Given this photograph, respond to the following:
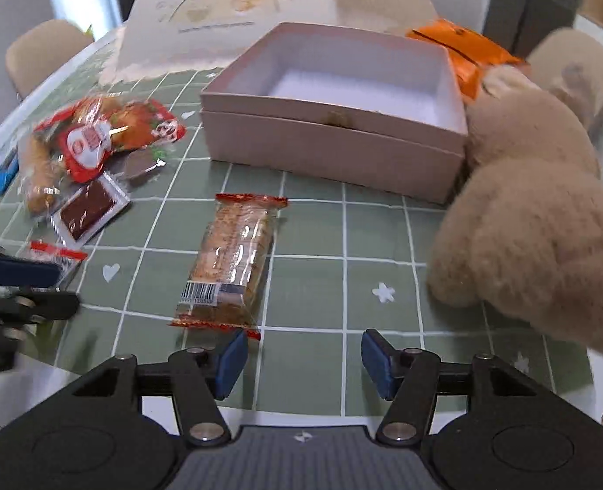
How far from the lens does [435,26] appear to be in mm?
313

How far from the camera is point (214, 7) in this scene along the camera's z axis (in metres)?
0.365

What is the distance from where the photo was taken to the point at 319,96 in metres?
0.336

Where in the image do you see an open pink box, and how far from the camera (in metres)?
(333,138), 0.222 metres

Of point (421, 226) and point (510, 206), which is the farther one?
point (421, 226)

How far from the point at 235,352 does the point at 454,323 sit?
0.463 ft

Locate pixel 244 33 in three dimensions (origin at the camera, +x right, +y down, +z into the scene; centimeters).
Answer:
(-7.8, -29.3, 37.7)

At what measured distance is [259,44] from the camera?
286 mm

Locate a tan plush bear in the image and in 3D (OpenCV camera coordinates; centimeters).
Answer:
[540,225], at (9.5, -0.9, 10.4)

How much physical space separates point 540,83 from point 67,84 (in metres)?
1.363

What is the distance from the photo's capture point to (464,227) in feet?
0.537

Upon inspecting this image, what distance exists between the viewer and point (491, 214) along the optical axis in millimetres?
134

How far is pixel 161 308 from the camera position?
19.2 centimetres

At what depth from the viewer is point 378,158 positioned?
224mm

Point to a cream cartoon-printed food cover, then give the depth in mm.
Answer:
[230, 12], 367 mm

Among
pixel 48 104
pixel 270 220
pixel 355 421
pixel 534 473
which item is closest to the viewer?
pixel 534 473

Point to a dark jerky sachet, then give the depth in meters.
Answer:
[90,209], 0.234 meters

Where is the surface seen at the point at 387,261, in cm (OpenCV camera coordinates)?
(5.7, 1.1, 21.1)

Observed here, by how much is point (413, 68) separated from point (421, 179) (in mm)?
188

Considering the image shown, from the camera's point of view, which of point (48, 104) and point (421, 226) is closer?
point (421, 226)

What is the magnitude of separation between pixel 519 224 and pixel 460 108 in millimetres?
141
